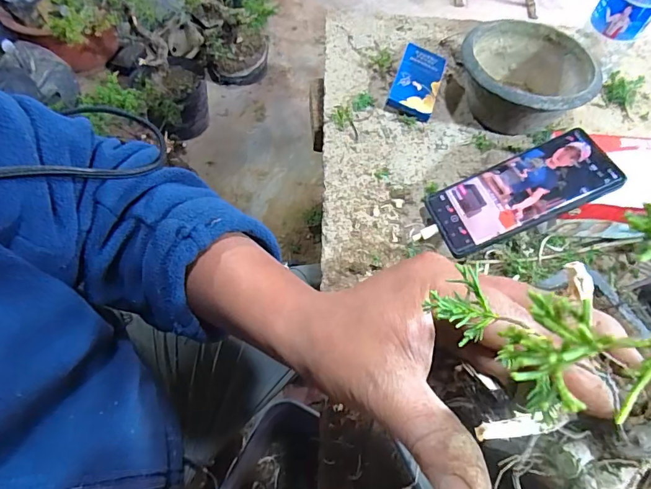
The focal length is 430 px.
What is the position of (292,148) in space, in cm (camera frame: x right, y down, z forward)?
(-10.2, -29.5, 134.1)

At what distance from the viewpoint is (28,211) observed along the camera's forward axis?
0.255m

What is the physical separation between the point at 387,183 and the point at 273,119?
40.01 inches

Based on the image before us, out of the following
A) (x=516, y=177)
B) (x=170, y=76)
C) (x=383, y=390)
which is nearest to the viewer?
(x=383, y=390)

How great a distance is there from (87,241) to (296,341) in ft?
0.563

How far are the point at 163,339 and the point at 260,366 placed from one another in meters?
0.119

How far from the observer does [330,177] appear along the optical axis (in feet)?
1.582

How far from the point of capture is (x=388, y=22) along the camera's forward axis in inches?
24.27

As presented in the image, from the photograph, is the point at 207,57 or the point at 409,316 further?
the point at 207,57

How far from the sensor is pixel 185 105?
1164mm

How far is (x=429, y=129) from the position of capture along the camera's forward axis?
52.6 centimetres

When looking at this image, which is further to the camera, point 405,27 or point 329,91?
point 405,27

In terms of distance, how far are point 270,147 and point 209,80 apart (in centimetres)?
34.7

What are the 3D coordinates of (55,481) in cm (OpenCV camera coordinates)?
(-17.1, 15.0, 27.5)

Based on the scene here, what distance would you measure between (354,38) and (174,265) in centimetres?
46.1

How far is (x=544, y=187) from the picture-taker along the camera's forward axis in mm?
411

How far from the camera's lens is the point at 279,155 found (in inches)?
52.82

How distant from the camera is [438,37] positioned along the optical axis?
0.606 meters

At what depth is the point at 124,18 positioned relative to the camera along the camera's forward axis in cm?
114.5

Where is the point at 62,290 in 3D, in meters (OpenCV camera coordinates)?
(-0.171, 0.030, 0.283)

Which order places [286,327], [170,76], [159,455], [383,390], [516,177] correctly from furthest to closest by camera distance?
[170,76]
[516,177]
[159,455]
[286,327]
[383,390]

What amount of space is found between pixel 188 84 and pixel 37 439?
120.5cm

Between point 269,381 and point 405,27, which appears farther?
point 405,27
